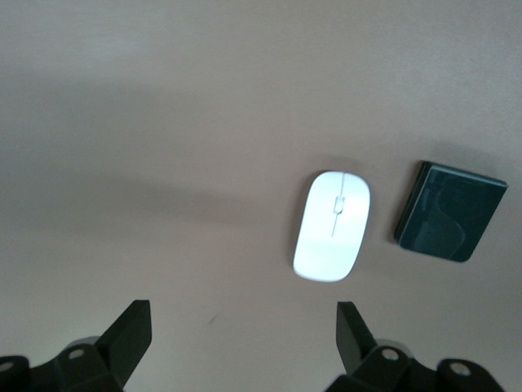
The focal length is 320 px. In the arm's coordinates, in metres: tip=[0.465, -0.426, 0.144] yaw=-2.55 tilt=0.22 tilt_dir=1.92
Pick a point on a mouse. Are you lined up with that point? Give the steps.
Mouse: pixel (336, 212)
Where the gripper would land: (260, 217)
Offset right in the picture ~ 0.069 m
Offset up in the picture ~ 0.013 m
Picture right, in the arm's axes = (cos(yaw), sin(yaw)) = (cos(-2.55), sin(-2.55)) = (-0.830, -0.558)
Picture up, in the arm's axes = (-sin(yaw), cos(yaw)) = (0.558, -0.830)
Move = offset right * picture right + offset up * picture up = 0.069 * (-0.830, -0.558) + 0.013 * (0.558, -0.830) = (-0.050, -0.049) m
New position = tip + move = (0.465, -0.426) + (-0.050, -0.049) = (0.415, -0.475) m
Length of the move = sqrt((-0.050)**2 + (-0.049)**2) = 0.070 m
Lined up (within 0.02 m)? 0.070 >= 0.02, so no
